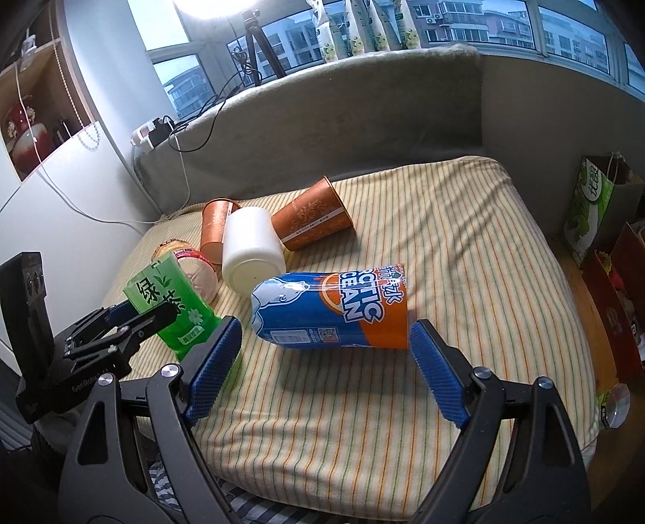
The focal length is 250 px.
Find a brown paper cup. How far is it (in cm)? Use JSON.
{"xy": [317, 213], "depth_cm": 27.4}
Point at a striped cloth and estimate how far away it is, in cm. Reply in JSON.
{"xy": [343, 432], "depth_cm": 15.0}
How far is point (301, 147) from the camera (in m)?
0.429
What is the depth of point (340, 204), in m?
0.267
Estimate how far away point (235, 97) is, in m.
0.391
